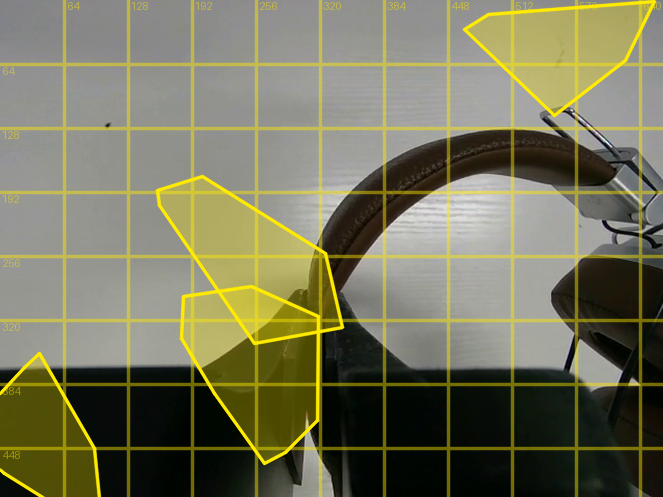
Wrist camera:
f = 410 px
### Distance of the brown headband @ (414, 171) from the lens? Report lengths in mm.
120 mm.

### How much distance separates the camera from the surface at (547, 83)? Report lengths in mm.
343 mm.

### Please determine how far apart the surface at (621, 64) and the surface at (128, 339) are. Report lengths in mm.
463 mm.

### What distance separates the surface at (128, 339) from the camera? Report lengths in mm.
281 mm.

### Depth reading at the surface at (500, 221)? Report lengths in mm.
324 mm.

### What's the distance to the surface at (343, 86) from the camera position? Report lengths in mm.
320 mm.

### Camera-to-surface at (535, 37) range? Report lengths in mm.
347 mm.

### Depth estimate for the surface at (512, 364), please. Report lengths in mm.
313 mm.

